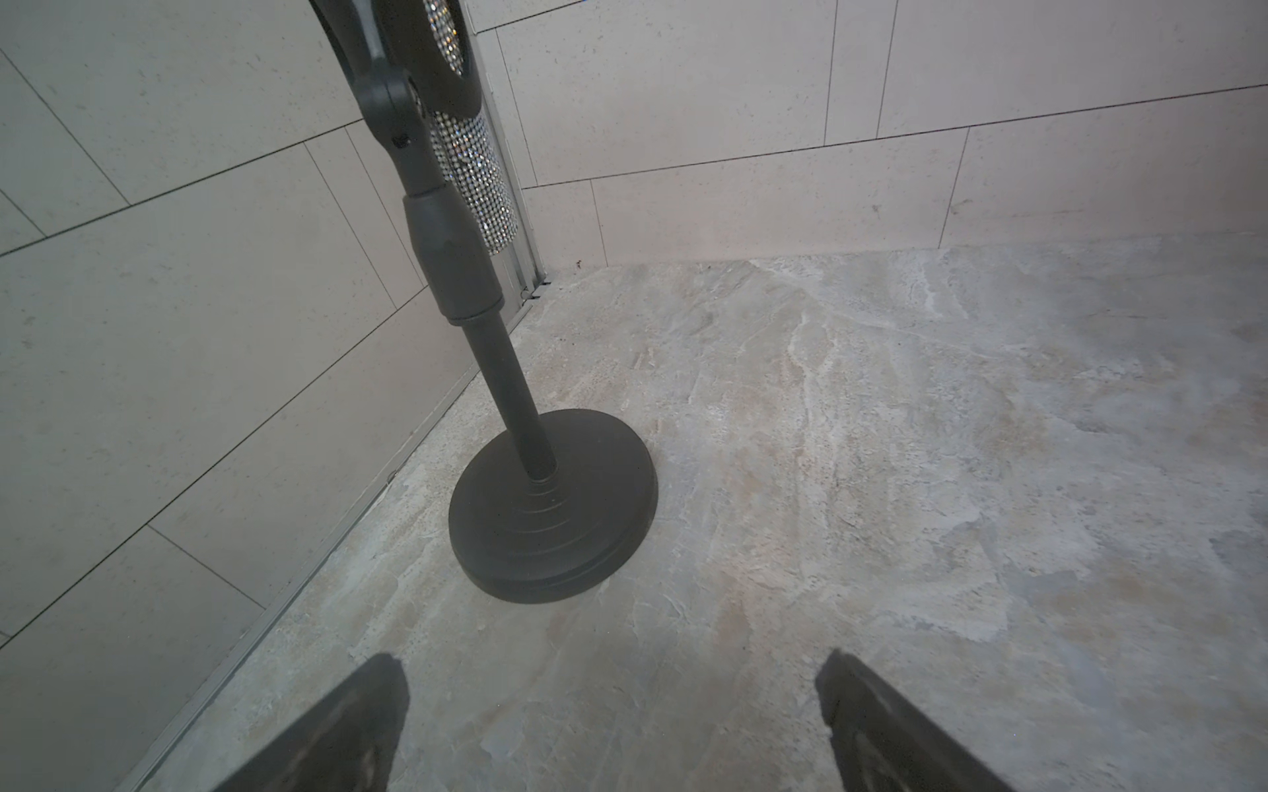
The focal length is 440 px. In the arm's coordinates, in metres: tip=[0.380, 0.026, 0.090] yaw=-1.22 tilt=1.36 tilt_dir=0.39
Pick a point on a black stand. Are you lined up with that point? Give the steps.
Black stand: pixel (551, 507)
Where the gripper would land if it went straight down: (666, 781)
Offset right in the picture ≈ -0.045 m
Offset up in the picture ≈ 0.101 m
Picture right, in the arm's axes = (cos(yaw), sin(yaw)) = (cos(-1.22), sin(-1.22)) = (0.344, -0.939)
Picture up, in the arm's axes = (-sin(yaw), cos(yaw)) = (0.939, 0.344)
Move = offset right * picture right + offset up * picture up = -0.045 * (0.344, -0.939) + 0.101 * (0.939, 0.344) = (0.079, 0.077) m
Target = tip + move = (0.380, 0.026) + (0.079, 0.077) = (0.459, 0.103) m
Length of the move = sqrt(0.079^2 + 0.077^2) = 0.110 m
Lined up (within 0.02 m)? 0.110 >= 0.02, so no
